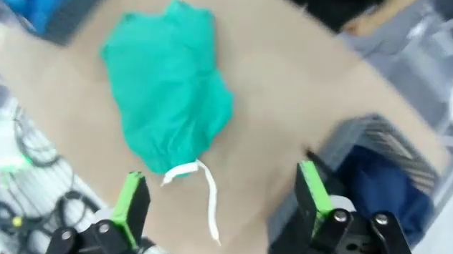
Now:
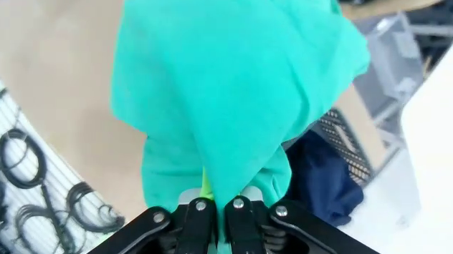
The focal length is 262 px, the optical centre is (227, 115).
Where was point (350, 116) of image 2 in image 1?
[401, 123]
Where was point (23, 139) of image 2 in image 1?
[80, 199]
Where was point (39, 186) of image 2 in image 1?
hidden
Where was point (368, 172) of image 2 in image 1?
[433, 177]
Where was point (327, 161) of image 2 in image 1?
[382, 171]
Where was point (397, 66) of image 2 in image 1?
[442, 68]
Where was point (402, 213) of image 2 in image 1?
out of view
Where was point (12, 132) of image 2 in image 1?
[70, 194]
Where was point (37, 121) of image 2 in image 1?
[89, 178]
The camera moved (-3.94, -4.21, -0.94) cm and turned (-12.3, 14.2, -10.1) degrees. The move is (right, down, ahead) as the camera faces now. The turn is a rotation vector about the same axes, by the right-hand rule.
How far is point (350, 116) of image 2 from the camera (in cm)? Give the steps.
Match in image 1: (401, 123)
Lens distortion: too large to triangulate
Estimated depth ≈ 59.3 cm
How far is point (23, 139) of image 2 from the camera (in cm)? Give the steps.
Match in image 1: (80, 199)
Lens distortion: too large to triangulate
Estimated depth ≈ 56.1 cm
